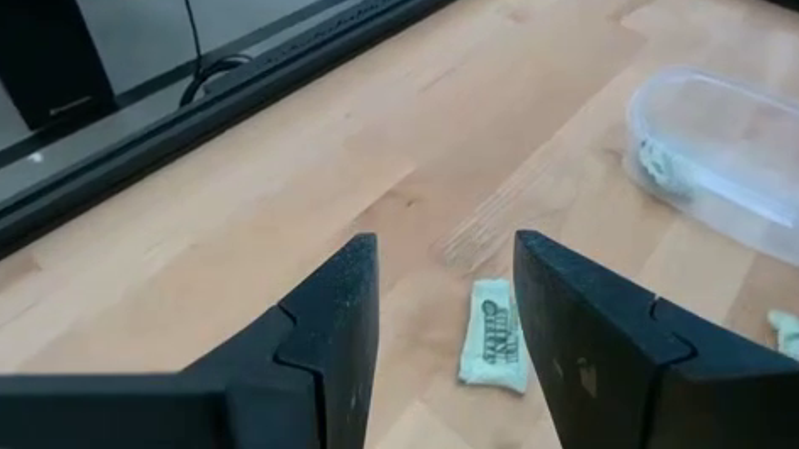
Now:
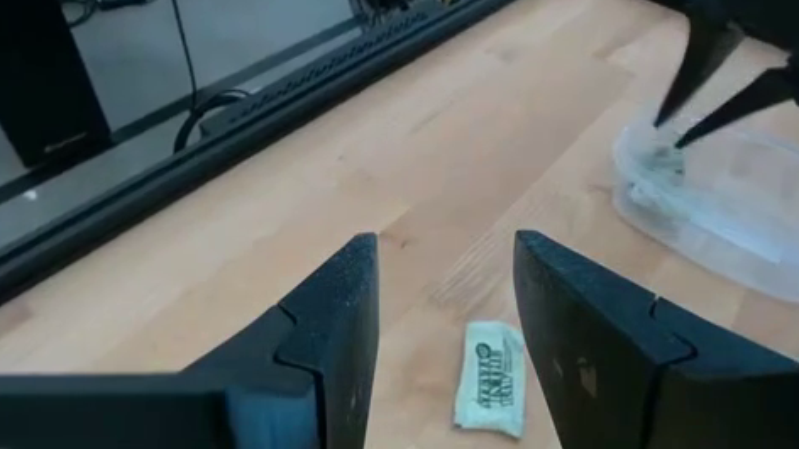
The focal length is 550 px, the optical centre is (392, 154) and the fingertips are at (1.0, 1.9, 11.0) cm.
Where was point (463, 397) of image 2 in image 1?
[468, 353]
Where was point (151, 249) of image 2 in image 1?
[154, 205]
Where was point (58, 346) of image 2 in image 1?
[64, 297]
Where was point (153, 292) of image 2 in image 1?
[157, 246]
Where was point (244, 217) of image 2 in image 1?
[247, 175]
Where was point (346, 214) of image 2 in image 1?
[351, 172]
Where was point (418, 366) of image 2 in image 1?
[424, 322]
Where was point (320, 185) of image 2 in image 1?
[325, 144]
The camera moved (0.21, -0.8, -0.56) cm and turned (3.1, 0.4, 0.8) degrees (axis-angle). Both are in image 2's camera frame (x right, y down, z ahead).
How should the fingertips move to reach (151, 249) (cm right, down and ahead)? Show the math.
Same point in image 1: (154, 205)
Lens distortion: small, but the point shifts too little to triangulate reliably
Estimated depth ≈ 32.6 cm
Right of the camera = (x - centre x) × depth / focal length = (151 - 392) × 32.6 / 550 = -14.3 cm
Down from the camera = (y - centre y) × depth / focal length = (249 - 154) × 32.6 / 550 = 5.6 cm
Offset = (right, down, depth) - fingertips = (-14.3, 5.6, 32.6) - (1.0, 1.9, 11.0) = (-15.3, 3.7, 21.6) cm
Would the fingertips close on that exact spot? no
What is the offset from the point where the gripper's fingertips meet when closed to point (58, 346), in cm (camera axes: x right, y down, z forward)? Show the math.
Same point in image 1: (64, 297)
Lens distortion: small, but the point shifts too little to triangulate reliably
Estimated depth ≈ 27.8 cm
Right of the camera ≈ -17.1 cm
Down from the camera ≈ 9.8 cm
Offset = (right, down, depth) - fingertips = (-17.1, 9.8, 27.8) - (1.0, 1.9, 11.0) = (-18.1, 7.9, 16.8) cm
Would the fingertips close on that exact spot? no
